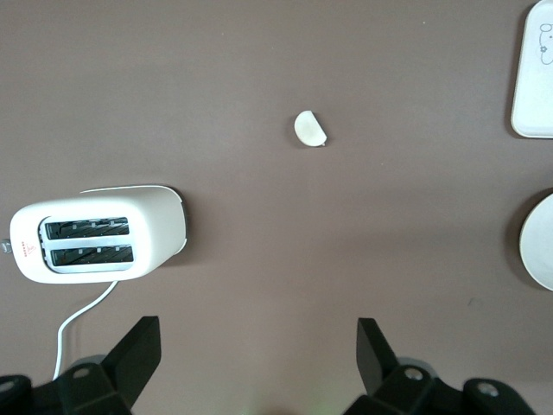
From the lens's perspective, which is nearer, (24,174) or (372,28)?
(372,28)

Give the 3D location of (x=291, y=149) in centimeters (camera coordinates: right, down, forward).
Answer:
(2.2, -11.2, 60.4)

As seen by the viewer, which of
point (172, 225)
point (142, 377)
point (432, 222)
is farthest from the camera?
point (432, 222)

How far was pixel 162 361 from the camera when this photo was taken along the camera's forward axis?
686 mm

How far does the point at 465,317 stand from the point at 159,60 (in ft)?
2.428

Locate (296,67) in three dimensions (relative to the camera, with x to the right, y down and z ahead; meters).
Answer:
(0.031, -0.249, 0.580)

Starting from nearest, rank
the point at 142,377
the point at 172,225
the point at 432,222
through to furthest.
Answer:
the point at 142,377
the point at 172,225
the point at 432,222

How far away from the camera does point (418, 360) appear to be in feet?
2.148

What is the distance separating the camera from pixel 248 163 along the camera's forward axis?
612 mm

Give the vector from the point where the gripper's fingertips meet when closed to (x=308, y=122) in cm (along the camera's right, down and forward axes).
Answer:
(6.1, -21.3, 40.3)

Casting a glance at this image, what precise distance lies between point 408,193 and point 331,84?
23.8 cm

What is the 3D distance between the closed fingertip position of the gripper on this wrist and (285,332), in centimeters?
52.7

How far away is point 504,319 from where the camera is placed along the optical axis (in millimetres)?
633

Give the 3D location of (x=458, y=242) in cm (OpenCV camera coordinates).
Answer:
(33.1, 5.8, 61.5)

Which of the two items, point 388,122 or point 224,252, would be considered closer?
point 388,122

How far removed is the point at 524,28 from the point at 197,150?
0.590m

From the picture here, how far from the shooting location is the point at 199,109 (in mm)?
600

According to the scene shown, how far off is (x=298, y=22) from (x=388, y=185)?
0.322m

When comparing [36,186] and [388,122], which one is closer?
[388,122]

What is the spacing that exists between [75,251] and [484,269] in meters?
0.709

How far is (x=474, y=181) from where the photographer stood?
596 mm

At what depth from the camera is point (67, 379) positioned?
10.3 cm

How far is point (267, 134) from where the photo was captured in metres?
0.602

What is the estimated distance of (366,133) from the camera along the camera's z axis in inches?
23.32

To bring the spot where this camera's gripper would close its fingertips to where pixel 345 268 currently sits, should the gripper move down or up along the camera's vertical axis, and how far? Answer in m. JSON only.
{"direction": "down", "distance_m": 0.046}

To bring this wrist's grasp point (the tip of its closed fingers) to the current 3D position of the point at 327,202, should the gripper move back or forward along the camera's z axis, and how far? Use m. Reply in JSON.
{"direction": "forward", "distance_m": 0.451}

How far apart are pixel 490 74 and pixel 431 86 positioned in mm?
99
